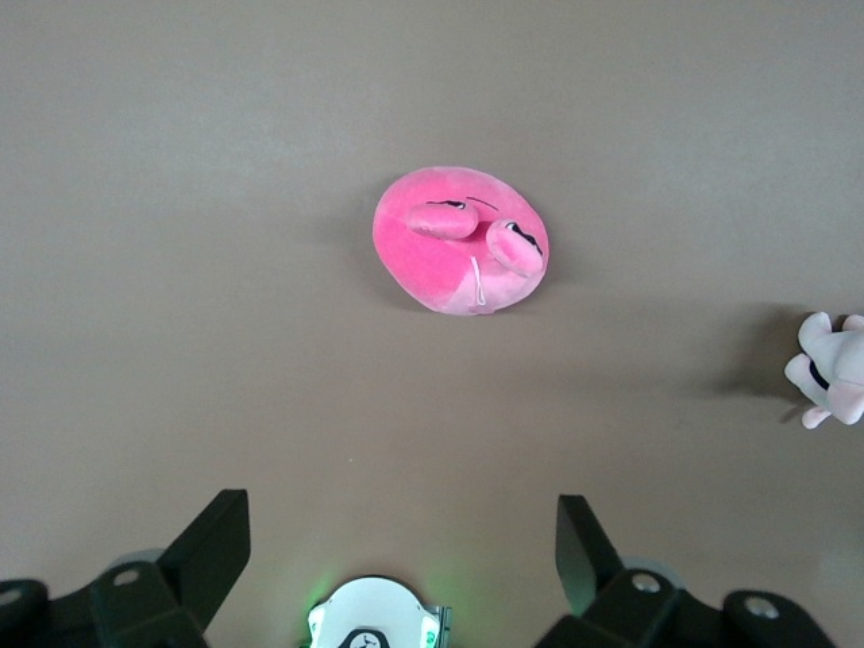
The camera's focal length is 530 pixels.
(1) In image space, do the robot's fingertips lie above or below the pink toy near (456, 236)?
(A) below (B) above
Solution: A
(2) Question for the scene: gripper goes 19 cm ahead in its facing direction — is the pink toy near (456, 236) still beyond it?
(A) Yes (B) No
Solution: A
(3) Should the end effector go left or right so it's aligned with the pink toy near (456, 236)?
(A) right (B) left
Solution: A
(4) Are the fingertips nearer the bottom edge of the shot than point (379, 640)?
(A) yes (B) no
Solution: B
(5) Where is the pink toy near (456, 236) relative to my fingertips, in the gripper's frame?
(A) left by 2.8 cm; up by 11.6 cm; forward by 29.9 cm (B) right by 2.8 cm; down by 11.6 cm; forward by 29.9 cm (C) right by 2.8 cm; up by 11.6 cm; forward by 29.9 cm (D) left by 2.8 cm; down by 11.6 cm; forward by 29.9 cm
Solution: C
